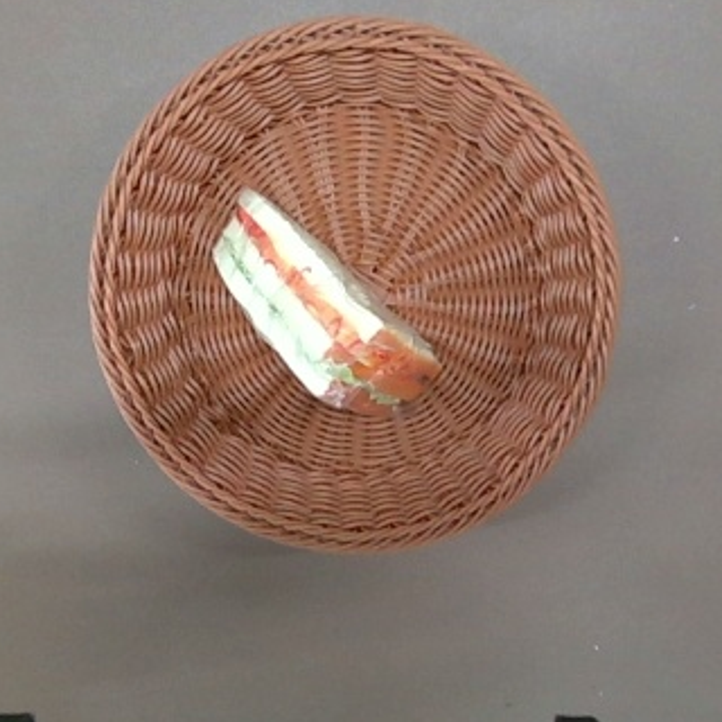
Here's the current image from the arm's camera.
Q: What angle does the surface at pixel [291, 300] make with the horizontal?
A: ~52 deg
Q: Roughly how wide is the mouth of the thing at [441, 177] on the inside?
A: ~27.3 centimetres
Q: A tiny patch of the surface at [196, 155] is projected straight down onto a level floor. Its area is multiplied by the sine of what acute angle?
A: ~32 deg
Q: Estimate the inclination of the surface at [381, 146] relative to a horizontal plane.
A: ~2 deg
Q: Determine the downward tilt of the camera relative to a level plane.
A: ~80 deg
